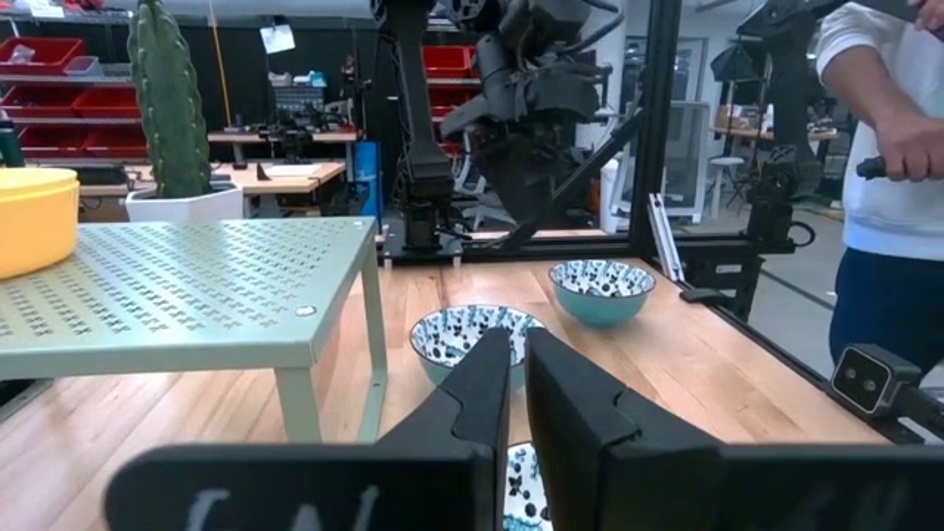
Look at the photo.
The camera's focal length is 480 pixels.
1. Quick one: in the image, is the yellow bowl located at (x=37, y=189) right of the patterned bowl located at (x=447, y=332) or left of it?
left
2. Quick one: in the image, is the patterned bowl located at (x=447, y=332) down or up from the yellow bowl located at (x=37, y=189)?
down
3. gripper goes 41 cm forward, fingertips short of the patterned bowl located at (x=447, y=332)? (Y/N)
N
